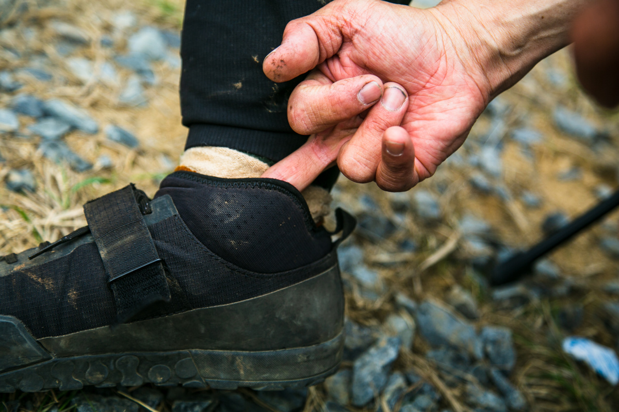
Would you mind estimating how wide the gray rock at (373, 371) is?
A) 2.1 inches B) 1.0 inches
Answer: B
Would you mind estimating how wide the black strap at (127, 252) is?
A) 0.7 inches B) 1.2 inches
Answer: B
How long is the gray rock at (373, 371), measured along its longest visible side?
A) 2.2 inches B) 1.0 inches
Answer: A
